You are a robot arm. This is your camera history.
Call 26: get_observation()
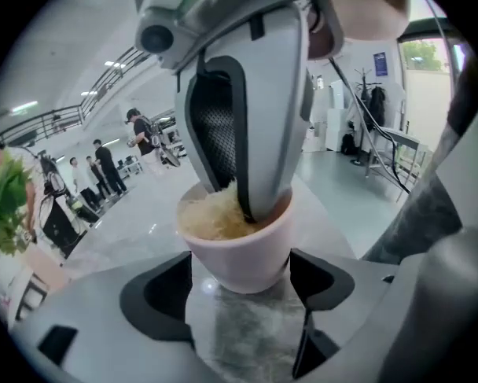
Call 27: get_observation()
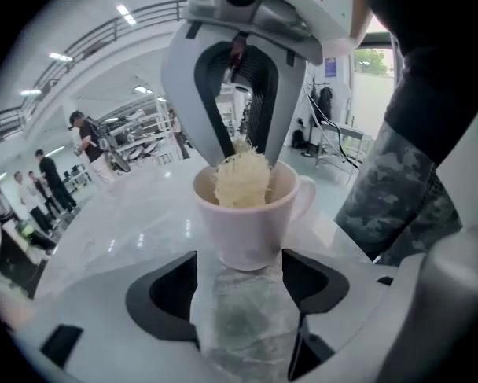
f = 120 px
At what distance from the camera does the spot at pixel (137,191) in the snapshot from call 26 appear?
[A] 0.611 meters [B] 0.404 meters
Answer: [B]
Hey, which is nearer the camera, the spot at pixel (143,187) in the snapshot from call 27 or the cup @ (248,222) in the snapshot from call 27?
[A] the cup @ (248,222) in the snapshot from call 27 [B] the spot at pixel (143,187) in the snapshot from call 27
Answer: [A]
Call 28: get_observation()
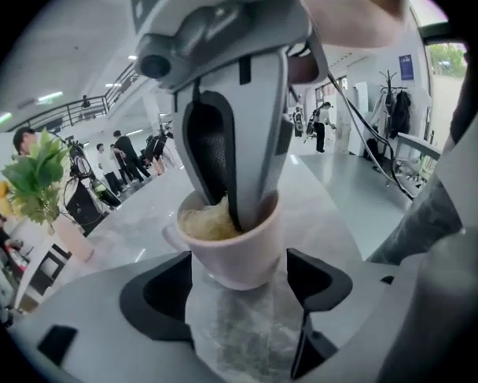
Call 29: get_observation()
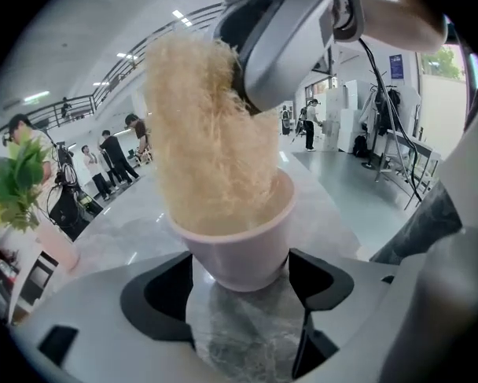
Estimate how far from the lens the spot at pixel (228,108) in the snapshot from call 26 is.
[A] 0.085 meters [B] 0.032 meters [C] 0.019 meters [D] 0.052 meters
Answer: [A]
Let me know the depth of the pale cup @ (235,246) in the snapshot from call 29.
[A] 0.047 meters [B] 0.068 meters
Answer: [B]
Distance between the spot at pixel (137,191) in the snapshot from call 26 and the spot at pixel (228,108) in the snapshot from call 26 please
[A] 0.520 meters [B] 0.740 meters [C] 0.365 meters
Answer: [A]
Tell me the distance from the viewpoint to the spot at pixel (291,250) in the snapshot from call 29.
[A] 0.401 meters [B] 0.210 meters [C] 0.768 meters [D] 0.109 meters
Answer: [D]
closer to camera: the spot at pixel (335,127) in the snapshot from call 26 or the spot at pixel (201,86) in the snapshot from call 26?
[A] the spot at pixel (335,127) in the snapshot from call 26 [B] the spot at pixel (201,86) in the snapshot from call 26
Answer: [B]
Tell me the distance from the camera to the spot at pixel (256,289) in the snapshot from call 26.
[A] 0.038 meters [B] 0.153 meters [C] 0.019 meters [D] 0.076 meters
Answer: [D]
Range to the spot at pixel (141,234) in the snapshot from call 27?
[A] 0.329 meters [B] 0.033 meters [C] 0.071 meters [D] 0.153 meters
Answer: [D]
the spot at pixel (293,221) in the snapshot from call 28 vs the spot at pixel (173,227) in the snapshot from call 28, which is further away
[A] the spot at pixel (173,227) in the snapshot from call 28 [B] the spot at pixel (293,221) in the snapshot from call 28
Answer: [A]
